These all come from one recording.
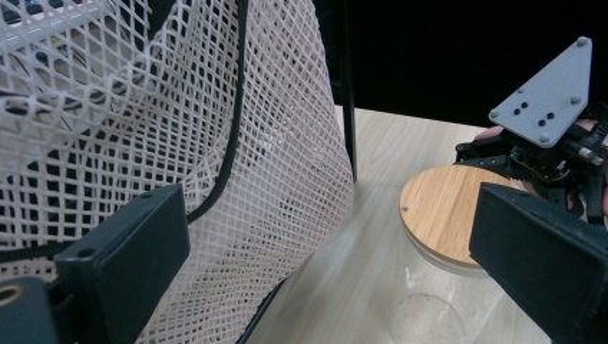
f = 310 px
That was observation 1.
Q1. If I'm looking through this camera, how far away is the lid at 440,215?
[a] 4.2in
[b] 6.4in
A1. [b] 6.4in

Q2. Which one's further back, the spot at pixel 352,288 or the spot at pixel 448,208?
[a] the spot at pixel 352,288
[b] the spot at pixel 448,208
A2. [a] the spot at pixel 352,288

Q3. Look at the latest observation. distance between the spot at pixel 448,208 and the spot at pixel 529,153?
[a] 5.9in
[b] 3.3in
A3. [a] 5.9in

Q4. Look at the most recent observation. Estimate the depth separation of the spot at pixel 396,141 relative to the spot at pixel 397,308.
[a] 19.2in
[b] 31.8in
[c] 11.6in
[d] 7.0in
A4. [d] 7.0in

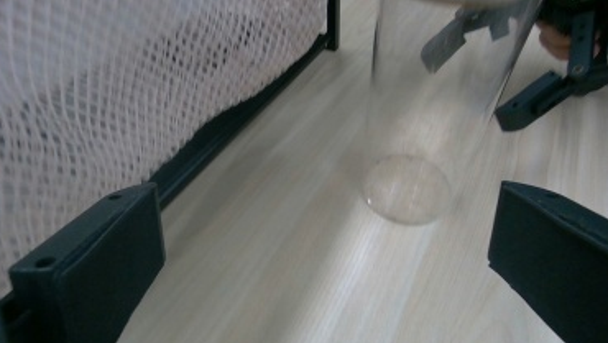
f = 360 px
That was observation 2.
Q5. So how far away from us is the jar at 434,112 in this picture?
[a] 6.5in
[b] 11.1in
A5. [a] 6.5in

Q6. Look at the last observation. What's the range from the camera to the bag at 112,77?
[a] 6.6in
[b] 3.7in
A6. [a] 6.6in

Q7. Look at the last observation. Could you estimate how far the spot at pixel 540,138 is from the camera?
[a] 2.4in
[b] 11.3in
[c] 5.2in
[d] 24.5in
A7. [b] 11.3in

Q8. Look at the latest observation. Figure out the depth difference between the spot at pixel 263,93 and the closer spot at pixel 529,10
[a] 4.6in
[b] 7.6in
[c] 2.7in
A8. [b] 7.6in

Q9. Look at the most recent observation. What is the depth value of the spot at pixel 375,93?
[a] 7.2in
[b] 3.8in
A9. [a] 7.2in

